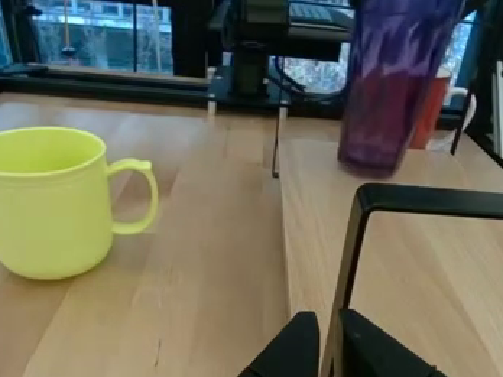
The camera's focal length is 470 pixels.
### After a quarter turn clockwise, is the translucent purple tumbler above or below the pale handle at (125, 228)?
Below

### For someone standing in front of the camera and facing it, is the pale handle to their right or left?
Right

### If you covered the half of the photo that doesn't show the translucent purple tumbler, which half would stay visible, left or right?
Right

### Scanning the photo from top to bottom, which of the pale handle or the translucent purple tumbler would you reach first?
The translucent purple tumbler

